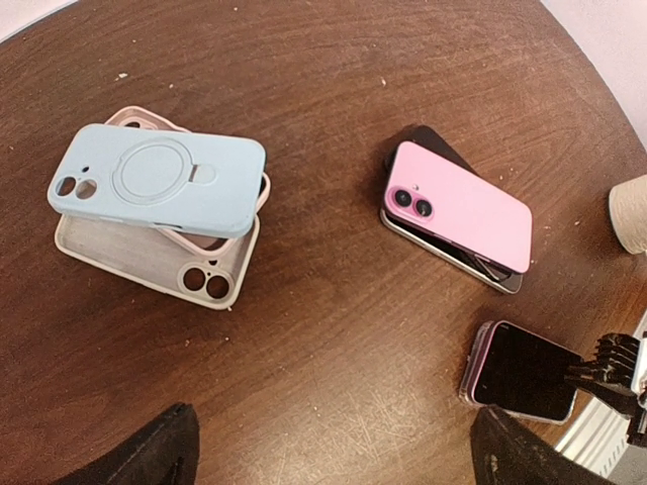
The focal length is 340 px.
**Question:** Tell me the distance from the camera to the point at [201, 332].
[A] 10.1 centimetres
[B] 6.8 centimetres
[C] 14.9 centimetres
[D] 22.0 centimetres
**Answer:** [D]

**Question:** Which is nearer to us in this shot, the point at [131, 254] or the point at [511, 461]?
[A] the point at [131, 254]
[B] the point at [511, 461]
**Answer:** [B]

**Question:** i need the depth for the point at [98, 73]
[A] 24.0 centimetres
[B] 11.7 centimetres
**Answer:** [A]

**Question:** How far into the scene is the point at [351, 137], counting from the camera?
[A] 19.9 centimetres
[B] 55.3 centimetres
[C] 39.3 centimetres
[D] 28.0 centimetres
**Answer:** [D]

**Question:** The point at [372, 159] — depth?
[A] 53.2 centimetres
[B] 14.7 centimetres
[C] 28.0 centimetres
**Answer:** [C]

**Question:** how far is it the point at [201, 332] to the point at [351, 137]
[A] 19.7 centimetres
[B] 35.6 centimetres
**Answer:** [A]

